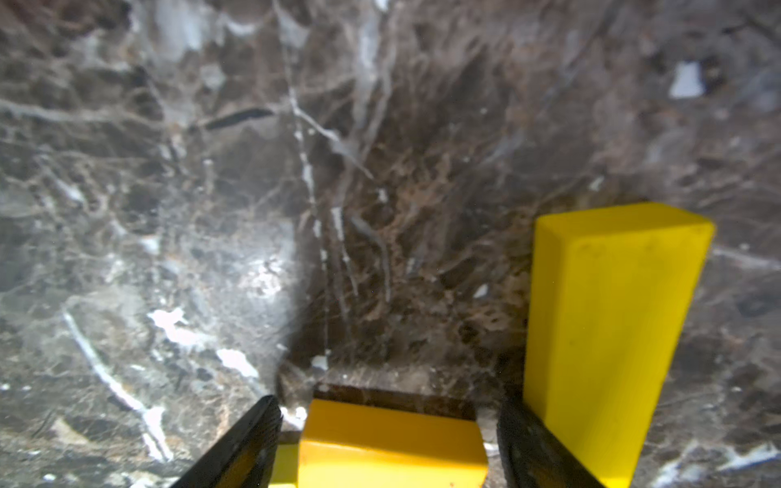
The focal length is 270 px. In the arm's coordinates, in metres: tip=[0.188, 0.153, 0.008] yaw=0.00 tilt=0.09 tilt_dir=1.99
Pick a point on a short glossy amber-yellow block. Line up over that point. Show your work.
Short glossy amber-yellow block: at (392, 447)
Spot straight below the gripper: (388, 405)
Gap right in the picture: about 0.002 m
Gap up in the picture: about -0.003 m
Picture right, in the arm's axes = (cos(yaw), sin(yaw)) = (cos(0.00), sin(0.00)) = (1.000, 0.000)
Picture up, in the arm's axes = (-sin(yaw), cos(yaw)) = (0.000, 1.000)
Move = gap right * picture right + gap up * picture up = 0.002 * (1.000, 0.000) + (-0.003) * (0.000, 1.000) = (0.002, -0.003) m
Goal = tip + move = (0.188, 0.153) + (0.002, -0.003) = (0.190, 0.150) m
Length of the move = sqrt(0.002^2 + (-0.003)^2) = 0.004 m
Lined up already (within 0.02 m)? 0.004 < 0.02, so yes
